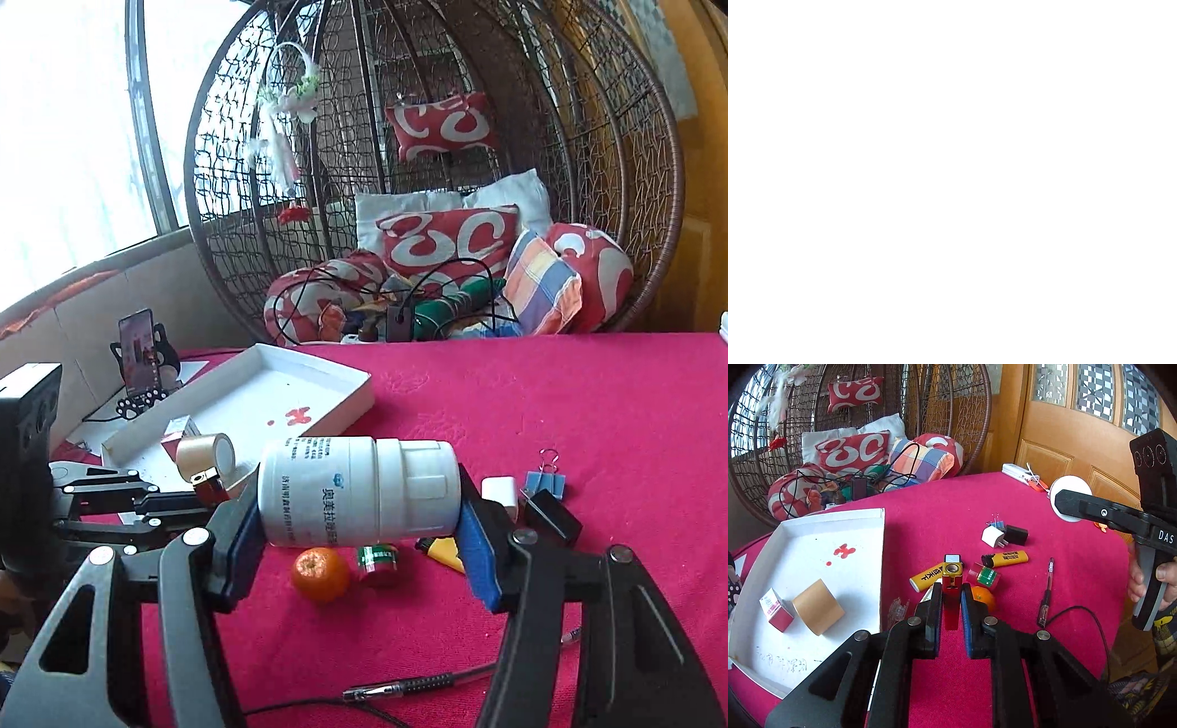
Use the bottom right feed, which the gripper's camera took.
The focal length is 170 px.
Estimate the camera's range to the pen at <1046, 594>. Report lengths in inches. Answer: 8.5 inches.
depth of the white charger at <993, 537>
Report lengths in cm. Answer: 28.3 centimeters.
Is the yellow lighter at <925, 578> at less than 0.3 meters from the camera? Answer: Yes.
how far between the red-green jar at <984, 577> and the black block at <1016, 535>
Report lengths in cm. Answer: 12.5 centimeters.
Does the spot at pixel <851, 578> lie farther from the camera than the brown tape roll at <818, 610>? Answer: Yes.
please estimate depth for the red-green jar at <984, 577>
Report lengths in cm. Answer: 21.3 centimeters.
